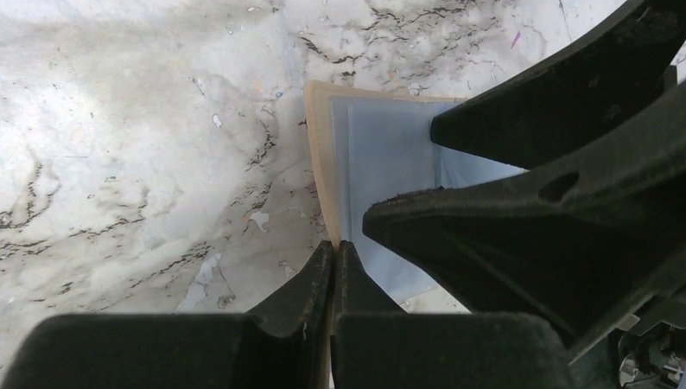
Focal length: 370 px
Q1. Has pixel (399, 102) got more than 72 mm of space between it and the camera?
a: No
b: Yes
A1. b: Yes

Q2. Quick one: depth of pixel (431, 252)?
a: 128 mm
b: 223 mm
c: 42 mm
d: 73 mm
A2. a: 128 mm

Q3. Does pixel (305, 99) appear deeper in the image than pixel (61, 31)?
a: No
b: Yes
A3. b: Yes

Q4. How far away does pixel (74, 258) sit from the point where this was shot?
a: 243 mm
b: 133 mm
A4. b: 133 mm

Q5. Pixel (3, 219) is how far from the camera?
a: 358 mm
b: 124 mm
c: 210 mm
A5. b: 124 mm

